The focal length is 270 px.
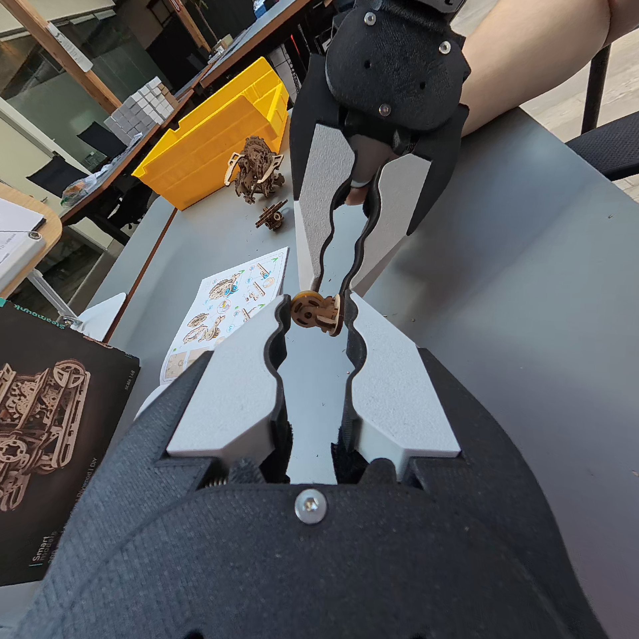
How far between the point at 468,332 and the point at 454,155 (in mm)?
102

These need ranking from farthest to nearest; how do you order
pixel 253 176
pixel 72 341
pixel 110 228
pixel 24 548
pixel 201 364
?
pixel 110 228, pixel 253 176, pixel 72 341, pixel 24 548, pixel 201 364

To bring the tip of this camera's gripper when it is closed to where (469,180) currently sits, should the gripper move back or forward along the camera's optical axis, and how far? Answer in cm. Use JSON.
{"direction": "forward", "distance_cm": 8.2}

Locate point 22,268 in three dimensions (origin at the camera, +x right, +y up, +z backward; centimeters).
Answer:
(-39.2, 6.7, -35.3)

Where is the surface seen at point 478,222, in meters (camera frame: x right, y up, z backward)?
(0.123, 0.075, -0.207)

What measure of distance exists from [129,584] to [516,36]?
0.377m

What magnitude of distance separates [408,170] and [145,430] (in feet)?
0.540

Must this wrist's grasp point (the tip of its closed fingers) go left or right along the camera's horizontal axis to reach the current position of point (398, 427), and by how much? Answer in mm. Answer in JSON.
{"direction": "right", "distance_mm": 21}

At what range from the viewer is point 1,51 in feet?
12.507

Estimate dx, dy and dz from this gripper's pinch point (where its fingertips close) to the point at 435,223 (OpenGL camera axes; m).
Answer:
(0.099, 0.067, -0.074)

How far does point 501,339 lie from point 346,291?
9.7cm

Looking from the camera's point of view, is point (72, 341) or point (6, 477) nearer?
point (6, 477)

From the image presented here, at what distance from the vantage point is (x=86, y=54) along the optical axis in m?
4.772

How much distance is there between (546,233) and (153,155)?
71.6 centimetres

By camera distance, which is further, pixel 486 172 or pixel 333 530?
pixel 486 172

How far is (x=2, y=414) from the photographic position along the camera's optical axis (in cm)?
21.6

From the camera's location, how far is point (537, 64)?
0.225 m

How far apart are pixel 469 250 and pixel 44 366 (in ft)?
1.243

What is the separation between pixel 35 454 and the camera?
0.227 meters

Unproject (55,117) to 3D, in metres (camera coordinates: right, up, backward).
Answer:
(-4.178, 3.188, -4.242)

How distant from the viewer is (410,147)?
0.499ft

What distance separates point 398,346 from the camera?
9.5 cm

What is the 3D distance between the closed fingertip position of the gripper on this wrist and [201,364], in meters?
0.080

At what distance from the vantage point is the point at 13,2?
283.9 cm

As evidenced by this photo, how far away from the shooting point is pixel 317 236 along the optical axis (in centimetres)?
15.0

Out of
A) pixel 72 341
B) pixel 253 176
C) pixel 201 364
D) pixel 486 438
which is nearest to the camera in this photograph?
pixel 486 438

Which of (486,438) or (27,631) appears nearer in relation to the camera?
(27,631)
